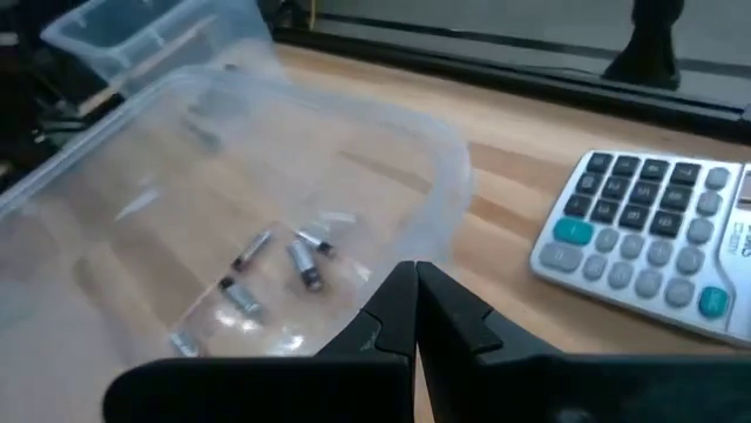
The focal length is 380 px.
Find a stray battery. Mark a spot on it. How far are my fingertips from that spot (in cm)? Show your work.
Where the fingertips would meet: pixel (419, 277), depth ≈ 10.9 cm
Stray battery: pixel (241, 262), depth ≈ 34.1 cm
Ahead = object depth - fingertip depth = 34.1 - 10.9 = 23.2 cm
Right of the fingertips ≈ -13.7 cm
Down from the fingertips ≈ 2.6 cm
Distance = sqrt(ahead^2 + right^2 + down^2) = sqrt(23.2^2 + (-13.7)^2 + 2.6^2) = 27.1 cm
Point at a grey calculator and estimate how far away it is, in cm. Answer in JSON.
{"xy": [642, 244], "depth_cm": 22.8}
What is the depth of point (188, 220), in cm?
40.2
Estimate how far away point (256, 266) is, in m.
0.335
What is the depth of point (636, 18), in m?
1.300
